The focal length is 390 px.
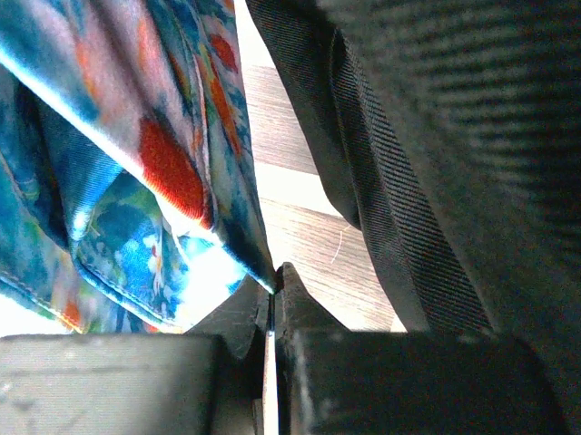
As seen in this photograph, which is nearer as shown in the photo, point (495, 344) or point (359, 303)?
point (495, 344)

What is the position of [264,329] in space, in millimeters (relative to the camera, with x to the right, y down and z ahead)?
(-5, 23, 81)

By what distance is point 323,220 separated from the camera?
33.7 centimetres

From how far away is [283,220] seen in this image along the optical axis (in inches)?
13.69

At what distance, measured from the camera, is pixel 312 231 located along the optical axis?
13.20 inches

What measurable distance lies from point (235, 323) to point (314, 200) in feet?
0.881

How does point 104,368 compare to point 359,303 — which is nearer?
point 104,368

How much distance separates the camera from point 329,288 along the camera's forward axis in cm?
30.8

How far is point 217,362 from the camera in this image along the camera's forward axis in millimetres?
36

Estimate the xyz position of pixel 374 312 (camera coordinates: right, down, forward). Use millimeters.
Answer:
(62, 70, 291)

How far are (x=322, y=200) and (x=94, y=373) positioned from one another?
0.318 m

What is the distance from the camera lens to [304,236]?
13.18 inches

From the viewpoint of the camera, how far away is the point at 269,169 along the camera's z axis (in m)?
0.378

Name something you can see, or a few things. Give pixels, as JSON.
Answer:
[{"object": "skirt", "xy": [36, 163]}]

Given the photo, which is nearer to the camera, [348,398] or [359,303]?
[348,398]

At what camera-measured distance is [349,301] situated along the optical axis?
0.299 m
